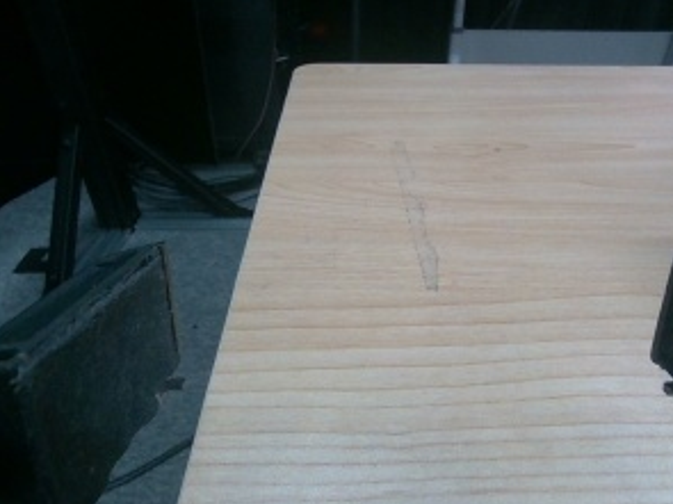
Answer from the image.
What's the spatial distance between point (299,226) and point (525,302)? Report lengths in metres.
0.114 m
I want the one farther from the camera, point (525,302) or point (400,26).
point (400,26)
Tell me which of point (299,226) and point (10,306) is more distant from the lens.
point (10,306)
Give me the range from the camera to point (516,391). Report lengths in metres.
0.166 m
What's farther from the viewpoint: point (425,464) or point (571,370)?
point (571,370)
